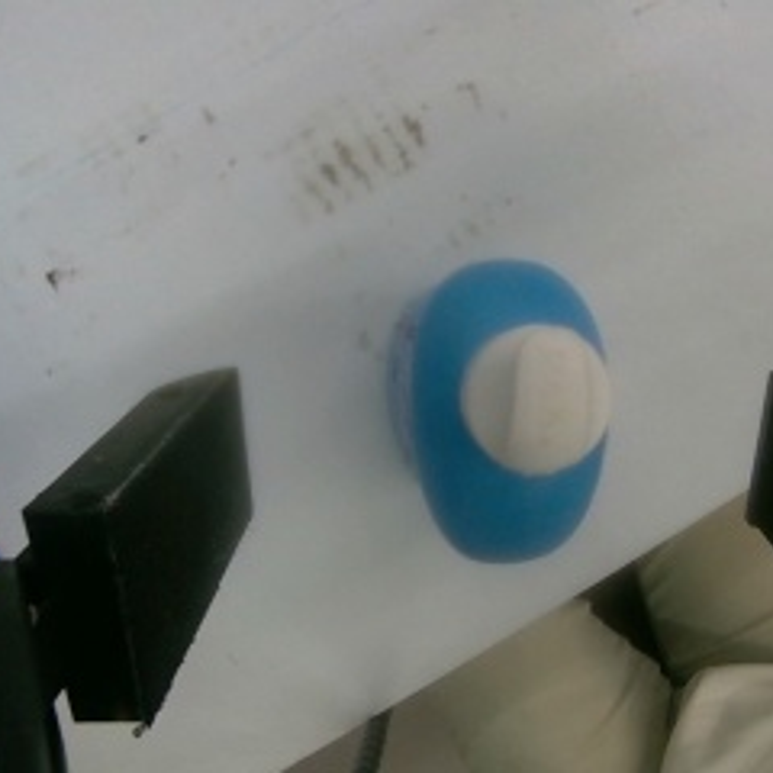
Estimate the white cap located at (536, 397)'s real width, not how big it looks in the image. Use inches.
1.2 in
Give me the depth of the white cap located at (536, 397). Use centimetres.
14.4 cm
